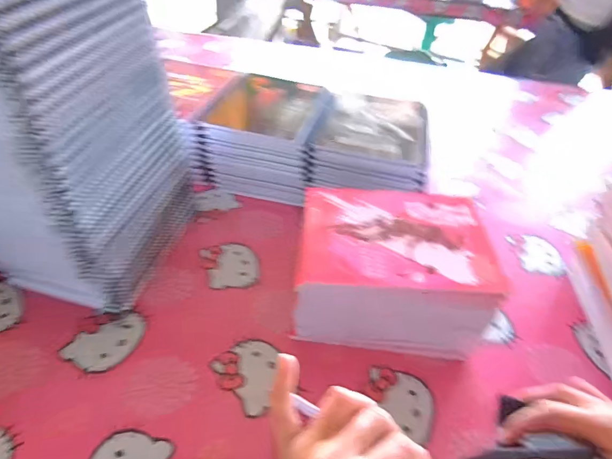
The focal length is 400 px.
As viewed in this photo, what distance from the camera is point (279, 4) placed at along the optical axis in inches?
93.44

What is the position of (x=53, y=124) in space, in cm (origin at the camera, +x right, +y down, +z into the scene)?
(-19.3, -8.0, 30.8)

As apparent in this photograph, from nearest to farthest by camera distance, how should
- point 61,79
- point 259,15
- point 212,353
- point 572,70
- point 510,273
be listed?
point 61,79, point 212,353, point 510,273, point 572,70, point 259,15

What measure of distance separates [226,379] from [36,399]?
7.05 inches

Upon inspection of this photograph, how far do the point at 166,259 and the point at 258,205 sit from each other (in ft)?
0.55

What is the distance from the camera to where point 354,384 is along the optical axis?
0.43 m

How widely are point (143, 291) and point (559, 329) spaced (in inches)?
19.75

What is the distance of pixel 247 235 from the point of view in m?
0.57

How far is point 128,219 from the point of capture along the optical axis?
43.6 centimetres

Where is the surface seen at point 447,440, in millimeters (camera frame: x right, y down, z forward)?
(136, 203, 388)

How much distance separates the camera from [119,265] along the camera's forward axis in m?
0.43

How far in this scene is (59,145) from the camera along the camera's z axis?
31.9 cm

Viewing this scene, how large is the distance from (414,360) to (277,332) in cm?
15.6

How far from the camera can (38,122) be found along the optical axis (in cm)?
29.6

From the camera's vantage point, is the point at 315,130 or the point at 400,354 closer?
the point at 400,354

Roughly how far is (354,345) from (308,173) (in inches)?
9.86

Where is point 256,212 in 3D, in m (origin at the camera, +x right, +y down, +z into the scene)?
(-0.075, -0.026, 0.612)

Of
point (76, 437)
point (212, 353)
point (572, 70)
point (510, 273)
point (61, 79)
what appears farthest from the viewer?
point (572, 70)

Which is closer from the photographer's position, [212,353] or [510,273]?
[212,353]

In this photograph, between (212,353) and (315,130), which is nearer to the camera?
(212,353)

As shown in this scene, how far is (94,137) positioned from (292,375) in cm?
27.2

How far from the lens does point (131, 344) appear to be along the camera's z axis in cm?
44.1

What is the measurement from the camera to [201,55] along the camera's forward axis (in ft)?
3.52
